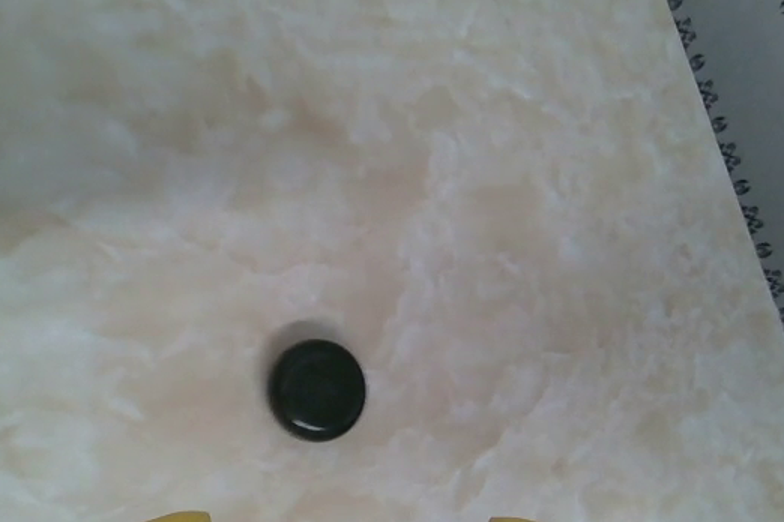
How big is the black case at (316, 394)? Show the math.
Actual span ~ 4.8 cm
Edges: (316, 339), (316, 441)
Span in the image = 441 - 339 = 102 px
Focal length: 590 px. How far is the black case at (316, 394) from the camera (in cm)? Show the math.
Depth = focal length * actual span / span in the image = 590 * 4.8 / 102 = 27.8 cm
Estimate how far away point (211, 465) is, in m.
0.27
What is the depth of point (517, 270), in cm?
36.0
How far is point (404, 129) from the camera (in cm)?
34.6
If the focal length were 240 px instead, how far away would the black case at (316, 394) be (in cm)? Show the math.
Depth = focal length * actual span / span in the image = 240 * 4.8 / 102 = 11.3 cm
